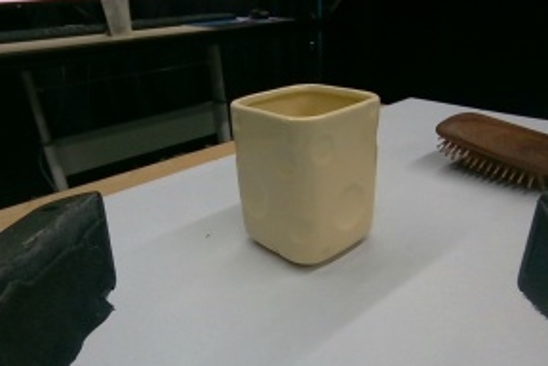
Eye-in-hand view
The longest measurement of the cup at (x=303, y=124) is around 139 millimeters.
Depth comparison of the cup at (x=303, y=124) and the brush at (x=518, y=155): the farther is the brush.
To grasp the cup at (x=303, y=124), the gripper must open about 97 millimeters.
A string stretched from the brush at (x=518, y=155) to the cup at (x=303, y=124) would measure 247 millimeters.
